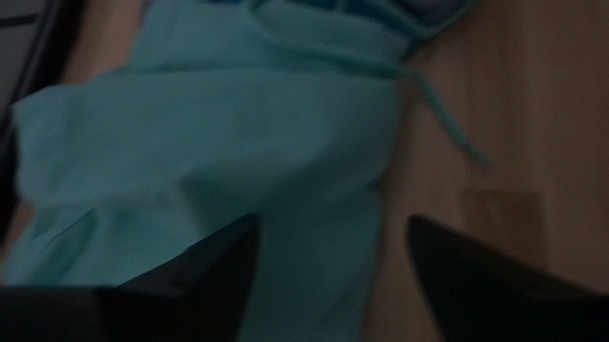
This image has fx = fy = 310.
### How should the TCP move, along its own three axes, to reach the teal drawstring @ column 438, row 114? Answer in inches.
2.6 inches to the right / 1.0 inches up / 3.4 inches forward

